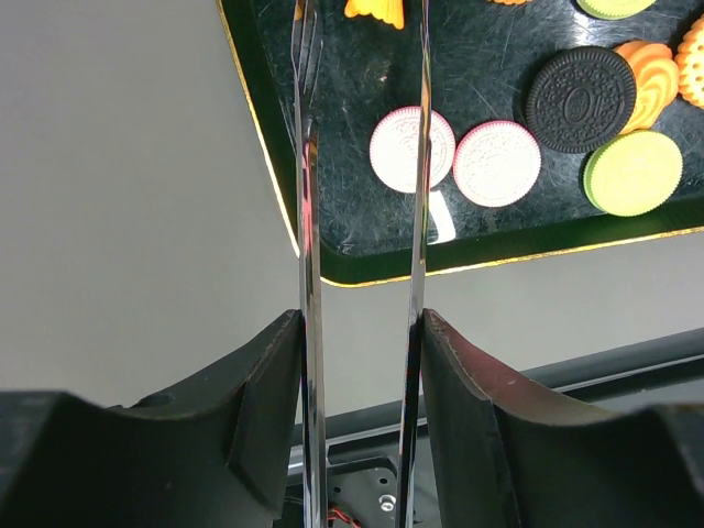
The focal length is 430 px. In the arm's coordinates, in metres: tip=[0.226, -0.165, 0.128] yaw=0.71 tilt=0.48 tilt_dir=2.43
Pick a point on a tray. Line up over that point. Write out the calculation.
Tray: at (490, 46)
Spot straight below the gripper: (378, 222)
Offset right in the image ≈ 0.055 m
Offset up in the image ≈ 0.093 m
Image right, in the arm's axes = (cos(yaw), sin(yaw)) = (cos(0.71), sin(0.71)) = (0.758, 0.652)
Image up, in the arm's axes = (-sin(yaw), cos(yaw)) = (-0.652, 0.758)
Move = offset right × image right + offset up × image up = 0.055 × (0.758, 0.652) + 0.093 × (-0.652, 0.758) = (-0.019, 0.106) m
Goal = tip + move = (0.226, -0.165) + (-0.019, 0.106) = (0.207, -0.059) m
Distance to move = √((-0.019)² + 0.106²) = 0.108 m
Lined up before moving (within 0.02 m)? 0.108 ≥ 0.02, so no
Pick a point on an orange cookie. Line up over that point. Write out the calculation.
Orange cookie: at (656, 72)
Spot straight below the gripper: (378, 222)
Offset right in the image ≈ 0.128 m
Offset up in the image ≈ 0.080 m
Image right, in the arm's axes = (cos(yaw), sin(yaw)) = (cos(0.71), sin(0.71)) = (0.758, 0.652)
Image up, in the arm's axes = (-sin(yaw), cos(yaw)) = (-0.652, 0.758)
Move = offset right × image right + offset up × image up = 0.128 × (0.758, 0.652) + 0.080 × (-0.652, 0.758) = (0.045, 0.144) m
Goal = tip + move = (0.226, -0.165) + (0.045, 0.144) = (0.271, -0.021) m
Distance to move = √(0.045² + 0.144²) = 0.151 m
Lined up before moving (within 0.02 m)? 0.151 ≥ 0.02, so no
